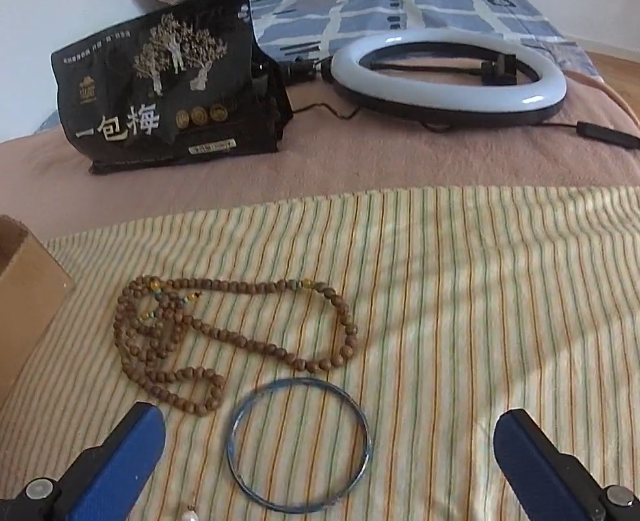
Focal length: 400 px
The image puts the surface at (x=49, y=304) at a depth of 25.6 centimetres.
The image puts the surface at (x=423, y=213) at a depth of 26.2 centimetres.
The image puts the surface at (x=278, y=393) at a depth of 19.8 centimetres.
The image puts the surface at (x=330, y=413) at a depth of 18.5 centimetres.
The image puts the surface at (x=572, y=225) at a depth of 22.9 centimetres.
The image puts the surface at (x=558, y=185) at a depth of 26.2 centimetres.
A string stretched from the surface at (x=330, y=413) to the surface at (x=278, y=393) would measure 3.0 centimetres.
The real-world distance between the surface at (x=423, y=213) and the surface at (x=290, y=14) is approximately 67.6 centimetres.
